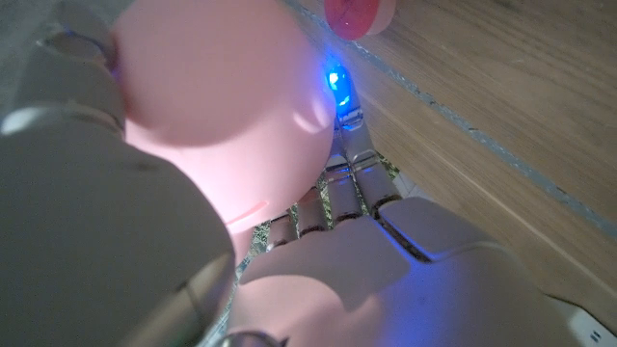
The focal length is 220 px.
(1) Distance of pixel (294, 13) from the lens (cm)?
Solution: The camera is 39.0 cm from pixel (294, 13).
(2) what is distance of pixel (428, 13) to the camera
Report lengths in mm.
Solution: Approximately 218 mm.
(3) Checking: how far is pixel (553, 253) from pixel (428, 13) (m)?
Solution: Straight line: 0.387 m.
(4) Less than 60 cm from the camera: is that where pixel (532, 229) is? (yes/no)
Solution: Yes.
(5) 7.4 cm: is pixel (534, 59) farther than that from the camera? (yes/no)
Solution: Yes.
